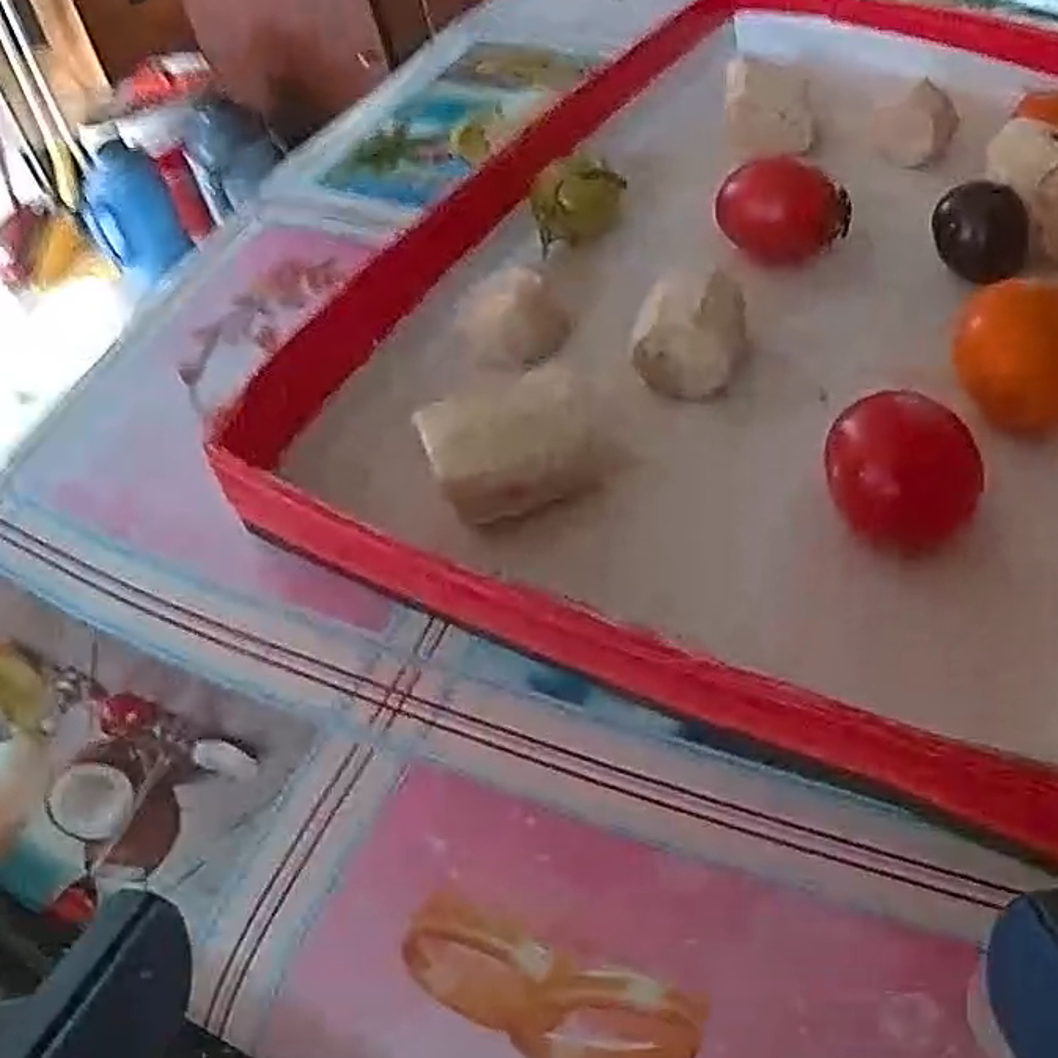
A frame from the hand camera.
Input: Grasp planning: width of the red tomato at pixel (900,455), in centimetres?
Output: My estimate is 3.2 centimetres.
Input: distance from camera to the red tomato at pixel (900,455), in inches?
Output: The red tomato at pixel (900,455) sits about 6.7 inches away.
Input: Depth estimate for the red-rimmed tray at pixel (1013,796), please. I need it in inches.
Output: Around 5.3 inches.
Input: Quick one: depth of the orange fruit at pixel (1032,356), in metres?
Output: Somewhere near 0.190 metres.
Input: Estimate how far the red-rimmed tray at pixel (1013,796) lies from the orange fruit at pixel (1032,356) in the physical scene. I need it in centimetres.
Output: Looks like 10.6 centimetres.
